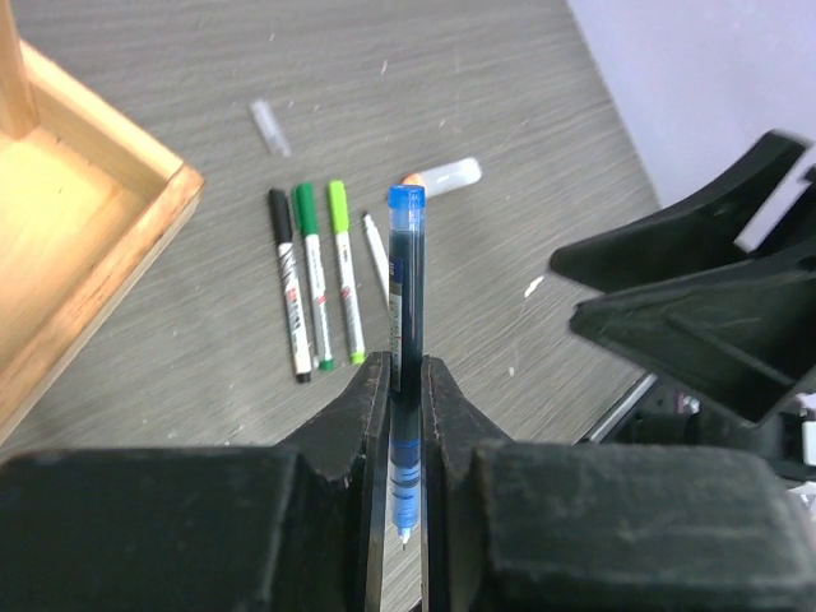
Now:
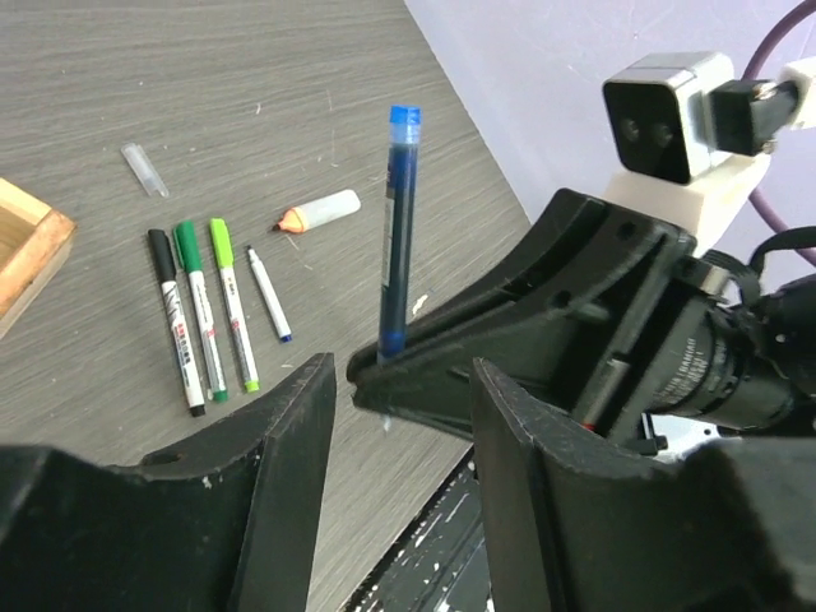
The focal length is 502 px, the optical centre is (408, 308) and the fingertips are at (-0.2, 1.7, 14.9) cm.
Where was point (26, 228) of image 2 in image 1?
[159, 182]
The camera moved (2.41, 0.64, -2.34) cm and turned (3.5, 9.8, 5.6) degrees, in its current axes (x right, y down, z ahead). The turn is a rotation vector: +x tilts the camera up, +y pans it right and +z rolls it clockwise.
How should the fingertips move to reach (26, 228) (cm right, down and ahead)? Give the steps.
In image 1: (159, 182)
Lens distortion: small
Corrected for the turn = (159, 182) rotated by (-3.5, -9.8, -5.6) degrees = (34, 234)
Parallax in x = 34 - 26 = 8 px, too small to triangulate
Depth ≈ 28.5 cm
Right of the camera ≈ -22.0 cm
Down from the camera ≈ -4.6 cm
Offset = (right, down, depth) - fingertips = (-22.0, -4.6, 28.5) - (-0.2, 1.7, 14.9) = (-21.8, -6.3, 13.6) cm
Is that point where the fingertips would close? no
